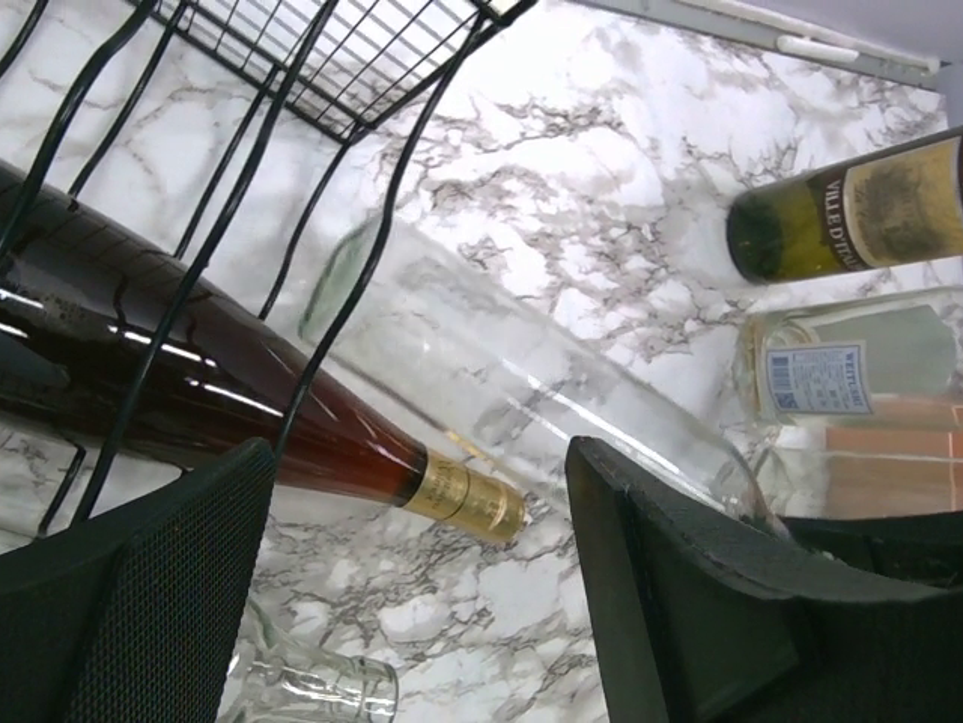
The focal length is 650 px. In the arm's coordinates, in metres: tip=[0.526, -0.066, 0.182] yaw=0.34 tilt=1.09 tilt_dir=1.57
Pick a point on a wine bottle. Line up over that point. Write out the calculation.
Wine bottle: pixel (942, 357)
Going straight down, the gripper lands at: (235, 450)
Offset right in the picture ≈ 0.357 m
Offset up in the picture ≈ 0.050 m
Picture right, in the arm's axes = (cos(yaw), sin(yaw)) = (cos(0.34), sin(0.34)) = (0.943, 0.333)
Picture up, in the arm's axes = (-sin(yaw), cos(yaw)) = (-0.333, 0.943)
Move = offset right · picture right + offset up · picture up = 0.357 · (0.943, 0.333) + 0.050 · (-0.333, 0.943) = (0.320, 0.166) m
Target = tip + move = (0.526, -0.066) + (0.320, 0.166) = (0.846, 0.100) m
Distance to move = √(0.320² + 0.166²) = 0.360 m
Lined up before moving (within 0.02 m)? 0.360 ≥ 0.02, so no
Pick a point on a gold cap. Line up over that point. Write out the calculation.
Gold cap: pixel (464, 497)
Going straight down, the gripper lands at: (235, 450)
Offset right in the picture ≈ 0.088 m
Offset up in the picture ≈ -0.021 m
Picture right, in the arm's axes = (cos(yaw), sin(yaw)) = (cos(0.34), sin(0.34)) = (0.943, 0.333)
Picture up, in the arm's axes = (-sin(yaw), cos(yaw)) = (-0.333, 0.943)
Move = offset right · picture right + offset up · picture up = 0.088 · (0.943, 0.333) + (-0.021) · (-0.333, 0.943) = (0.090, 0.010) m
Target = tip + move = (0.526, -0.066) + (0.090, 0.010) = (0.616, -0.056) m
Distance to move = √(0.090² + 0.010²) = 0.091 m
Lined up before moving (within 0.02 m)? 0.091 ≥ 0.02, so no
